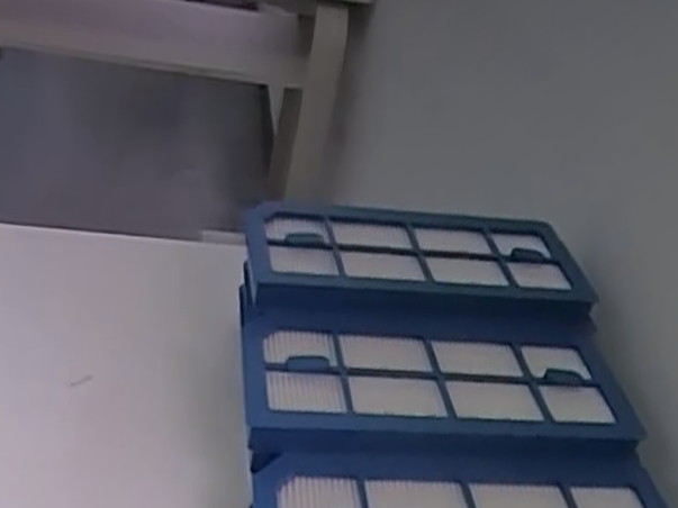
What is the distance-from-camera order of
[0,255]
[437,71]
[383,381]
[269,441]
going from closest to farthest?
[269,441]
[383,381]
[0,255]
[437,71]

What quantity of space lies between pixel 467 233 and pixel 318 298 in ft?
0.446

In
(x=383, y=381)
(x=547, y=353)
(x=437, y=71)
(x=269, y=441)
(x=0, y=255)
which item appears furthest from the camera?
(x=437, y=71)

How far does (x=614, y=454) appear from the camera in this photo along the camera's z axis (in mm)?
430

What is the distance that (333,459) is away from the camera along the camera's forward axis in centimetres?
40.9

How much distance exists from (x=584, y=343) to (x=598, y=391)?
38mm

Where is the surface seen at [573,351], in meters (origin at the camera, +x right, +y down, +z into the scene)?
(0.136, 0.056, 0.490)

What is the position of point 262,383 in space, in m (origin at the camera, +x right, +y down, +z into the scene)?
(-0.038, 0.065, 0.429)

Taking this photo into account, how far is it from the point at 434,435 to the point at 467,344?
0.082 meters

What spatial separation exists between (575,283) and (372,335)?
0.428 feet

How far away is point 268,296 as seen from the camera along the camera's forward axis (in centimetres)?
45.2

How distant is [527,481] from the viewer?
0.426 m

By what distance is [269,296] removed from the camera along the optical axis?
17.81 inches

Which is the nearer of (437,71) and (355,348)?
(355,348)

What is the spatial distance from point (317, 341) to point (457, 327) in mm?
80

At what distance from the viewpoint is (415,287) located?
0.476 metres

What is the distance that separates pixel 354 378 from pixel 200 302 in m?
0.156

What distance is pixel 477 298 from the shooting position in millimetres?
483

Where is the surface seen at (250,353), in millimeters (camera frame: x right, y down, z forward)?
(-46, 51, 441)

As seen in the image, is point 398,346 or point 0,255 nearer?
point 398,346

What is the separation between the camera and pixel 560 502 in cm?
42.8

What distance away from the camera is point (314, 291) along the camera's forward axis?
18.12 inches

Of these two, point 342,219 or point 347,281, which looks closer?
point 347,281
